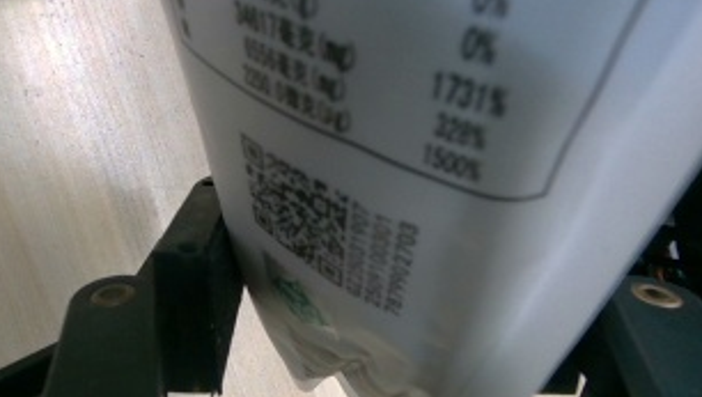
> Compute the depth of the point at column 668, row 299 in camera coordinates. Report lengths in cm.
7.3 centimetres
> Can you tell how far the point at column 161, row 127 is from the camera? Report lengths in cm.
17.0 centimetres
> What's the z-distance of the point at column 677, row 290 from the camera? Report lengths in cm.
7.5 centimetres
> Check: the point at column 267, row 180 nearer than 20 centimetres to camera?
Yes
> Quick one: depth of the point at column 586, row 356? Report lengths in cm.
7.7 centimetres
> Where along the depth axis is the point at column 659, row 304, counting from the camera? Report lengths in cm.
7.2 centimetres
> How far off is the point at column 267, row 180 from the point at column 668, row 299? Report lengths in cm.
5.8 centimetres
